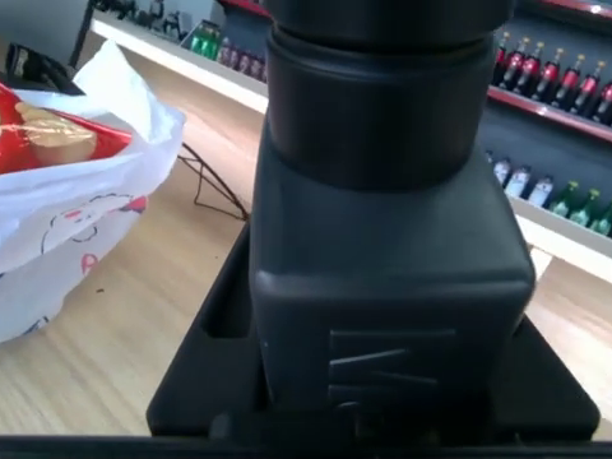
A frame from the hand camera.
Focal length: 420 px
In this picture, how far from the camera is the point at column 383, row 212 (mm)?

The camera is 62 millimetres from the point at column 383, row 212.

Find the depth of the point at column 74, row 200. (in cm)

Approximately 25.5 centimetres.

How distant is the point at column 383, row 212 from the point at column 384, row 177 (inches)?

Close to 0.2 inches.

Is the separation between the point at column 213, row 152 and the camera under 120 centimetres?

yes

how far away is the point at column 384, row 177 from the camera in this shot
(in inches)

I'd estimate 2.5 inches.

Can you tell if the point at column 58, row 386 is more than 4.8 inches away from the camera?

yes

